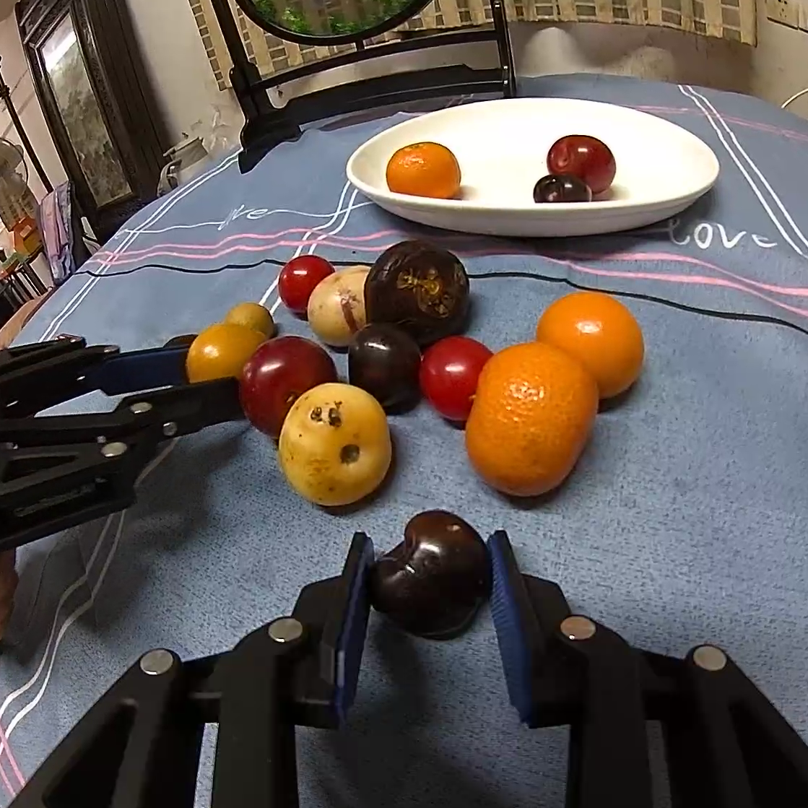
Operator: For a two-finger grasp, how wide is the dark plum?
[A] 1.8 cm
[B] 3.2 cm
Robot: [B] 3.2 cm
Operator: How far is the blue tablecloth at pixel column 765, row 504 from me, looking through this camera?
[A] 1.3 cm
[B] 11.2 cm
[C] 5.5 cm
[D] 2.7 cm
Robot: [B] 11.2 cm
